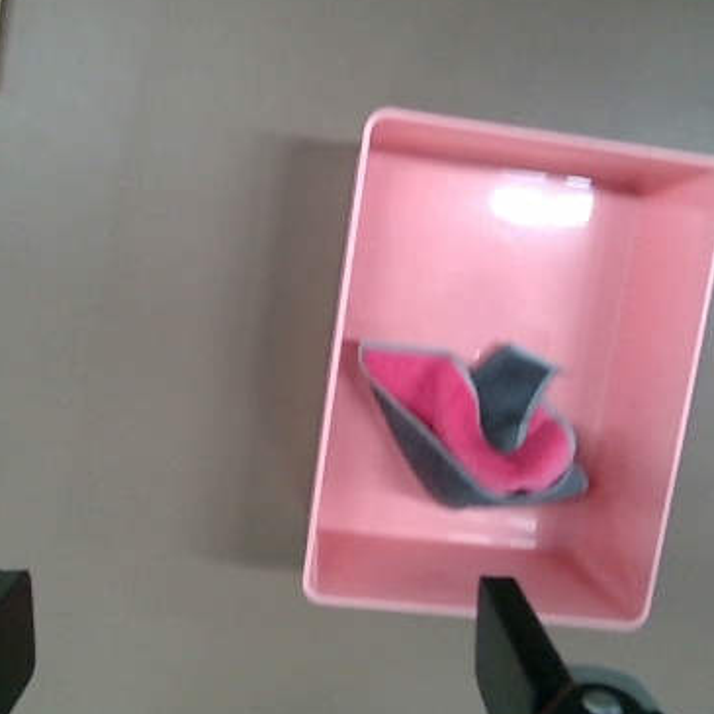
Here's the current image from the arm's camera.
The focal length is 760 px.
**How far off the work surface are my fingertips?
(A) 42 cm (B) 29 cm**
(A) 42 cm

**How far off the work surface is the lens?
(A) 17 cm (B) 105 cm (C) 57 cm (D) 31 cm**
(C) 57 cm

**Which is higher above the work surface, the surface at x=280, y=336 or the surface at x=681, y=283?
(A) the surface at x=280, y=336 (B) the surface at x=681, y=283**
(B) the surface at x=681, y=283

